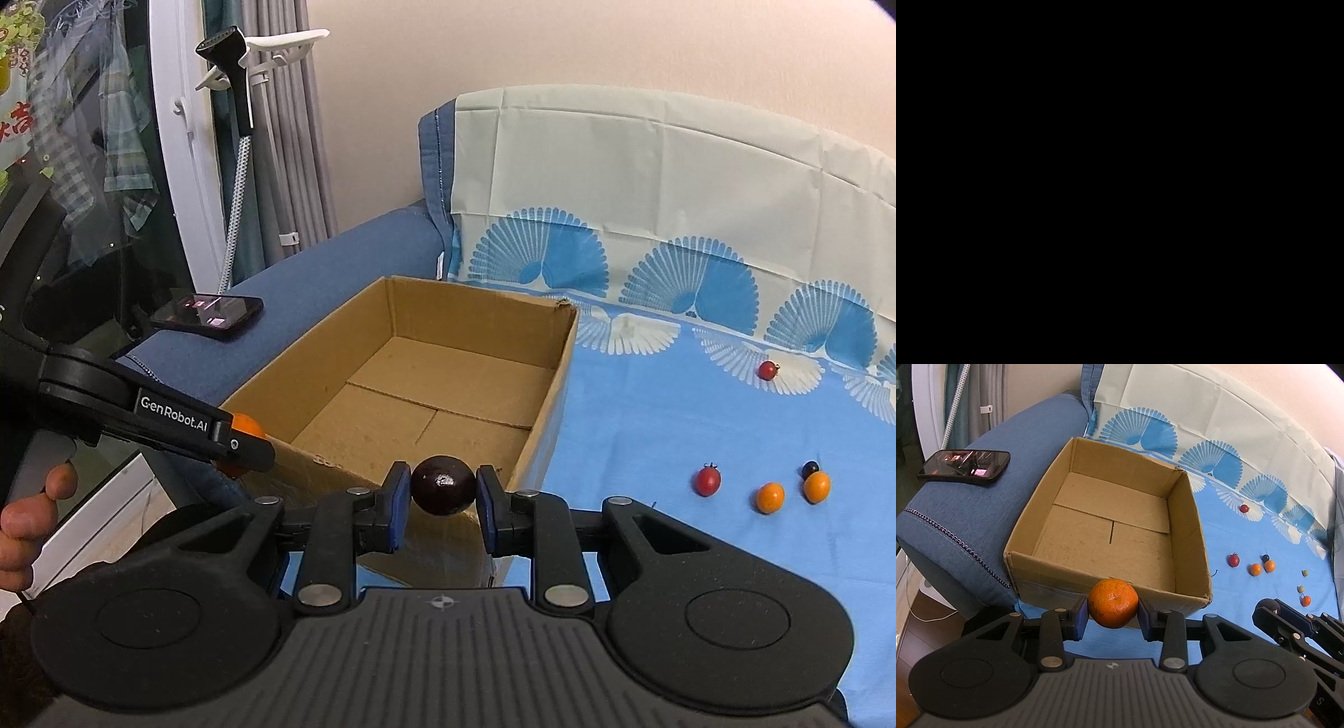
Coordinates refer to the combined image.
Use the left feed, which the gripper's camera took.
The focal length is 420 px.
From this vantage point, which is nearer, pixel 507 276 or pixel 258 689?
pixel 258 689

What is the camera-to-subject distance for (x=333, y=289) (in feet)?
1.85

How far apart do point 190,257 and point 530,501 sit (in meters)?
1.27

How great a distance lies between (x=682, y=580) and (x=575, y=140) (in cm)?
76.8

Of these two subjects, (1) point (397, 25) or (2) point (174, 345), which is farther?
(1) point (397, 25)

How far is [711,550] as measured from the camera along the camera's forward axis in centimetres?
6.1

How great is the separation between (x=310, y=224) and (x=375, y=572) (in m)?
1.00

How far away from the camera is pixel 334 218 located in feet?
3.88

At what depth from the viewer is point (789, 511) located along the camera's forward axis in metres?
0.35

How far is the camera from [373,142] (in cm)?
99.3

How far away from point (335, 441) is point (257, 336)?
0.15m

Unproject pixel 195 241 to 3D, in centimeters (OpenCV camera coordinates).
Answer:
(-72.6, -39.3, 103.1)

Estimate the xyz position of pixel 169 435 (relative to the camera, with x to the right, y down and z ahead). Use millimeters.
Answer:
(-106, 23, 136)

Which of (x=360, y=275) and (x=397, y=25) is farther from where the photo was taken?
(x=397, y=25)

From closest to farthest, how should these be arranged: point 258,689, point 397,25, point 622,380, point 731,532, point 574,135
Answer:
point 258,689 < point 731,532 < point 622,380 < point 574,135 < point 397,25

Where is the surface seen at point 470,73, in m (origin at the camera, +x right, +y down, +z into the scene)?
(0.059, -0.689, 0.779)

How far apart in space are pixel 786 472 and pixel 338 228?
124.8cm

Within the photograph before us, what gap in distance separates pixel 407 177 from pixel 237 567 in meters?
1.10

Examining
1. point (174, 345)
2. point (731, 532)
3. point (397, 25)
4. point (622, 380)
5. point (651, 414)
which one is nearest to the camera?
point (731, 532)

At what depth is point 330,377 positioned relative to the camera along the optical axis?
522mm

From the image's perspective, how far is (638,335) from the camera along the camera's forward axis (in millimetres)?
662

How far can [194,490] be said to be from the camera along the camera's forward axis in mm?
380

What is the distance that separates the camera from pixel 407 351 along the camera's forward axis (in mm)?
615
